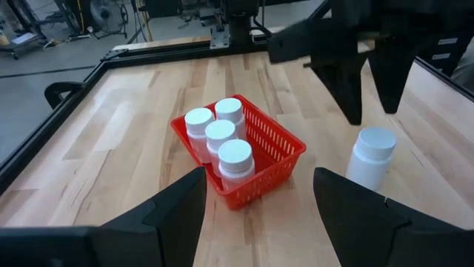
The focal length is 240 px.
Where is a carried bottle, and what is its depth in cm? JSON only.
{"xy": [229, 108], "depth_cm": 31.2}
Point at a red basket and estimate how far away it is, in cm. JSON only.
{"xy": [278, 148], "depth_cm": 31.2}
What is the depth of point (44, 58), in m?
3.173
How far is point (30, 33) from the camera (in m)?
3.411
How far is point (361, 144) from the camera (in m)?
0.253
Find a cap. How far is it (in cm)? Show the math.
Position in the image: (234, 153)
Edges: (218, 158), (251, 153)
Size in pixels = √((251 - 218)² + (158 - 153)²) = 33 px
Real size ≈ 3.4 cm
Distance = focal length · real size / size in pixels = 240 · 3.4 / 33 = 24.7 cm
